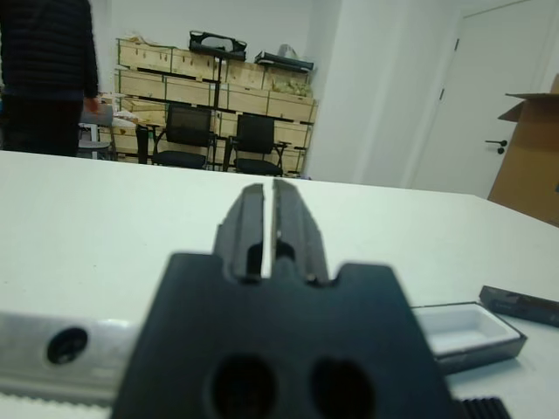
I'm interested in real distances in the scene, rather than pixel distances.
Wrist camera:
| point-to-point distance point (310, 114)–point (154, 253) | 3.30 meters. |
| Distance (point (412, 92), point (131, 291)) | 3.56 meters. |
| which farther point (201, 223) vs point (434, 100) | Point (434, 100). |
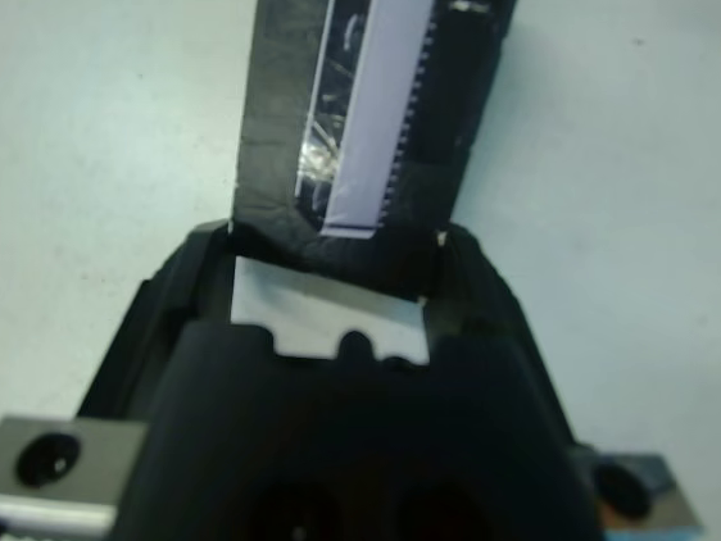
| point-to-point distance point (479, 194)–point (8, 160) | 0.18 meters. |
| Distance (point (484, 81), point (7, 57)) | 0.18 meters. |
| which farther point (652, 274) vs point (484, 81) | Point (652, 274). |
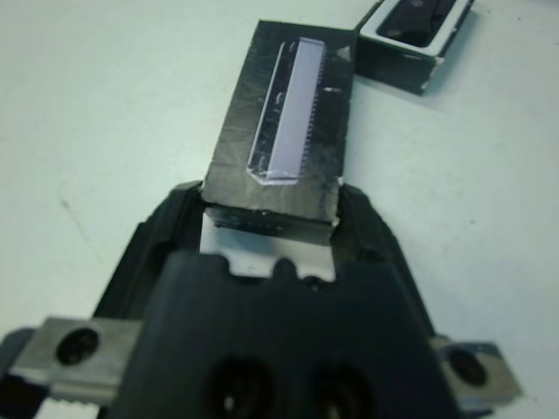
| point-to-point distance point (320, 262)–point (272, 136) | 0.06 meters. |
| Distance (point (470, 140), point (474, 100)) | 0.03 meters. |
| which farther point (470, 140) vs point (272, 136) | Point (470, 140). |
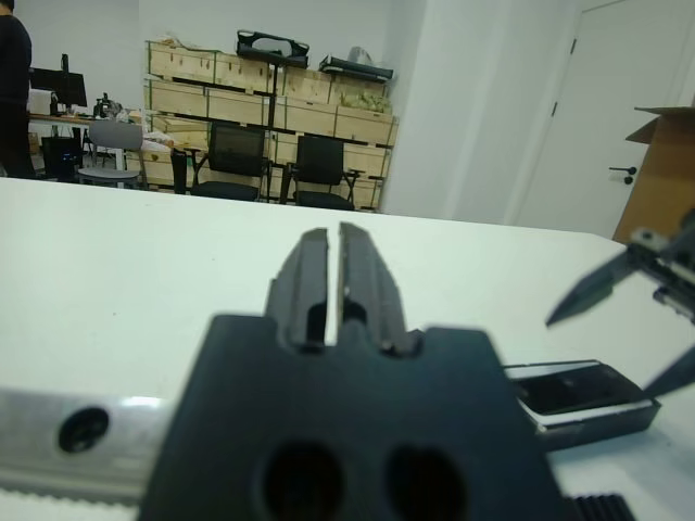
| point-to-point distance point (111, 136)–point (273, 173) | 1.28 meters. |
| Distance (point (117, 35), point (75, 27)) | 0.41 meters. |
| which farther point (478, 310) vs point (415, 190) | Point (415, 190). |
